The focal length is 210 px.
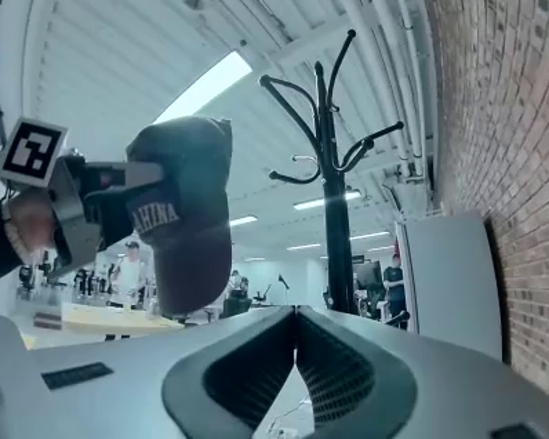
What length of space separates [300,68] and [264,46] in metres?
0.396

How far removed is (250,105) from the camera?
211.3 cm

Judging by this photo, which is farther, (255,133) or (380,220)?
(380,220)

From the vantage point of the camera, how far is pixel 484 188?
3.056 ft

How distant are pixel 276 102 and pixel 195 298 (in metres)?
2.291

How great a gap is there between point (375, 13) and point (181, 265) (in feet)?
6.080

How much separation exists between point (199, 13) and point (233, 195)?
3.206 metres

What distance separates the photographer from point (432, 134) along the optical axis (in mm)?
2072

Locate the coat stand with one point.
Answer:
(334, 188)

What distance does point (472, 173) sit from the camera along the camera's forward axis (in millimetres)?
1099

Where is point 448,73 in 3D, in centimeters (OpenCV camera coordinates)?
(115.6, -96.0, 90.4)

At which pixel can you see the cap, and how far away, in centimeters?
(184, 216), 24.0 centimeters

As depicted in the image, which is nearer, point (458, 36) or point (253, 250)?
point (458, 36)

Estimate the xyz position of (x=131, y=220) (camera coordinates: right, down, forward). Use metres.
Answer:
(-0.171, 0.004, 0.229)

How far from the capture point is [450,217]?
107.4cm

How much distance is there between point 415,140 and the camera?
1917 millimetres

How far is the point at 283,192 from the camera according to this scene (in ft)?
12.474

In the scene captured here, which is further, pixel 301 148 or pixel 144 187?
pixel 301 148

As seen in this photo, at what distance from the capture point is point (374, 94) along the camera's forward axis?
1873 mm
